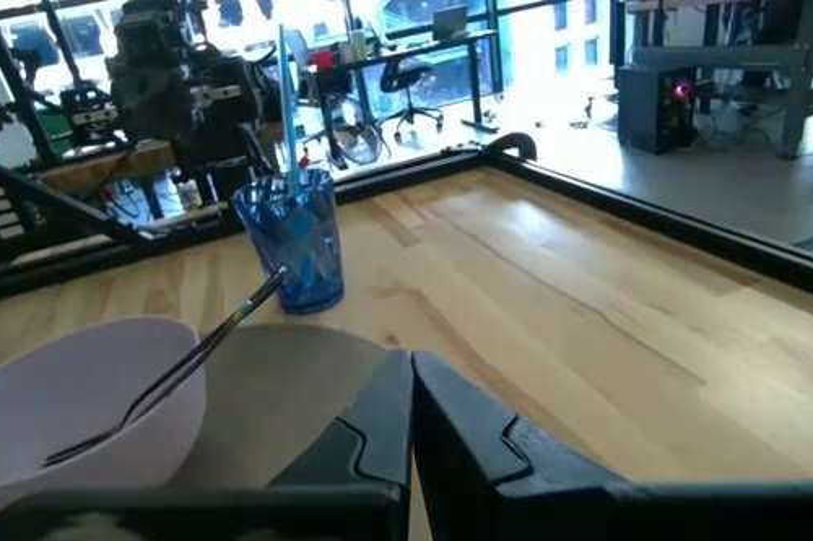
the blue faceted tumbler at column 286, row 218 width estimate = 0.07 m.
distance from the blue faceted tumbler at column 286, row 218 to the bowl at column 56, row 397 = 0.21 m.
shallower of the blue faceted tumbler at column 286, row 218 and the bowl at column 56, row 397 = The bowl.
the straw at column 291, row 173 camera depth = 0.47 m.
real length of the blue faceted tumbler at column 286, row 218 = 0.13 m.
